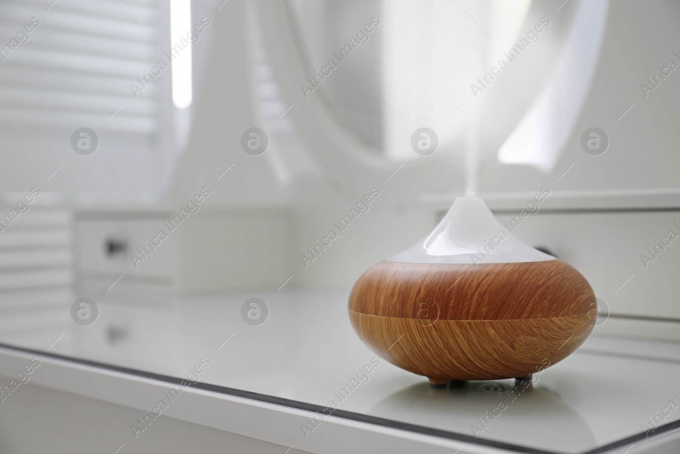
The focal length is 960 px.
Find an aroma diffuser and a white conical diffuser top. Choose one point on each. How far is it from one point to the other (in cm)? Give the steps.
Aroma diffuser: at (473, 304), depth: about 62.4 cm
White conical diffuser top: at (471, 239), depth: about 67.3 cm
Difference across the image: about 4.1 cm
Depth difference = 67.3 - 62.4 = 4.9 cm
Straight-line distance = sqrt(difference across the image^2 + depth difference^2) = sqrt(4.1^2 + 4.9^2) = 6.4 cm
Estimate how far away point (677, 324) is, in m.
0.890
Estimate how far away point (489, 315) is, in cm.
62.1
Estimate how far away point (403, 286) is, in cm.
64.7
